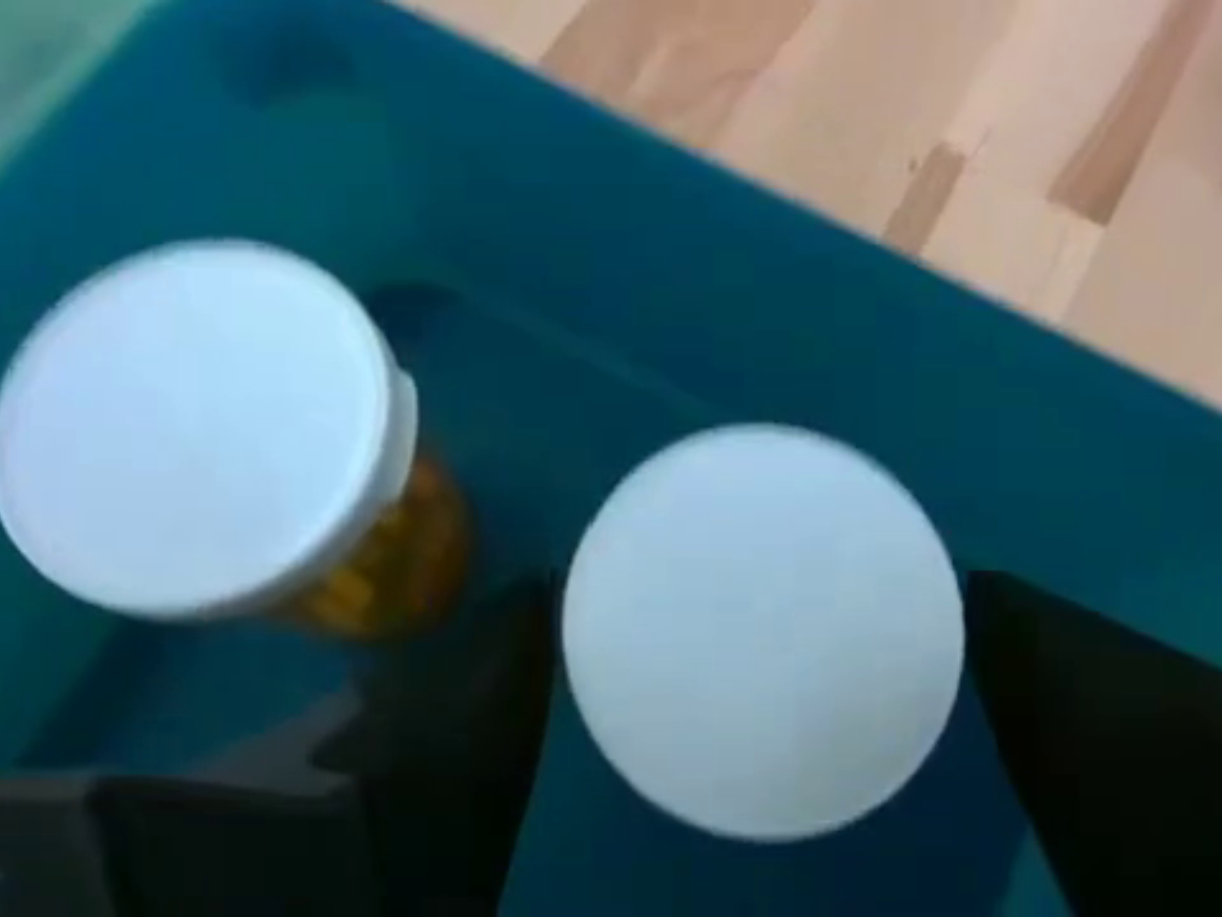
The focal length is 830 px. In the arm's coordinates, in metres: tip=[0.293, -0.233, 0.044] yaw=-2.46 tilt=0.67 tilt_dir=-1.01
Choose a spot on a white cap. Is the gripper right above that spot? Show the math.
White cap: pixel (765, 635)
Where the gripper would land: (755, 610)
Error right in the image: about -0.002 m
Error up in the image: about -0.005 m
Image right, in the arm's axes = (cos(yaw), sin(yaw)) = (cos(-2.46), sin(-2.46)) = (-0.777, -0.630)
Image up, in the arm's axes = (-sin(yaw), cos(yaw)) = (0.630, -0.777)
Move = error right * image right + error up * image up = -0.002 * (-0.777, -0.630) + (-0.005) * (0.630, -0.777) = (-0.002, 0.005) m
Target = tip + move = (0.293, -0.233) + (-0.002, 0.005) = (0.291, -0.228) m
Length of the move = sqrt((-0.002)^2 + 0.005^2) = 0.005 m
Lined up (within 0.02 m)? 0.005 < 0.02, so yes
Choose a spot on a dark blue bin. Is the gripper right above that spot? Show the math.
Dark blue bin: pixel (668, 306)
Where the gripper would land: (755, 610)
Error right in the image: about -0.010 m
Error up in the image: about 0.057 m
Image right, in the arm's axes = (cos(yaw), sin(yaw)) = (cos(-2.46), sin(-2.46)) = (-0.777, -0.630)
Image up, in the arm's axes = (-sin(yaw), cos(yaw)) = (0.630, -0.777)
Move = error right * image right + error up * image up = -0.010 * (-0.777, -0.630) + 0.057 * (0.630, -0.777) = (0.044, -0.038) m
Target = tip + move = (0.293, -0.233) + (0.044, -0.038) = (0.337, -0.271) m
Length of the move = sqrt(0.044^2 + (-0.038)^2) = 0.058 m
Lined up (within 0.02 m)? 0.058 >= 0.02, so no
